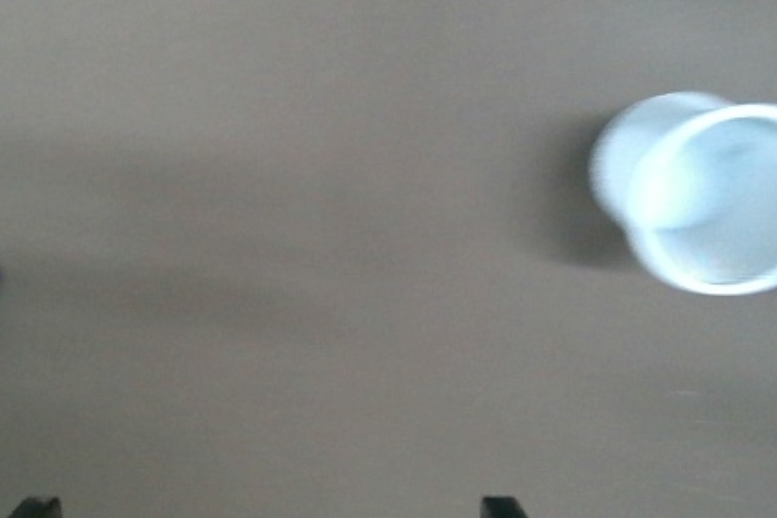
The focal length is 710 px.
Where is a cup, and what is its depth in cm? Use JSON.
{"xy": [730, 195], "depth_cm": 40.1}
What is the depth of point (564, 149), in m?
0.42
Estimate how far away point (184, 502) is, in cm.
54.5
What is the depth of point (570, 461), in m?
0.49
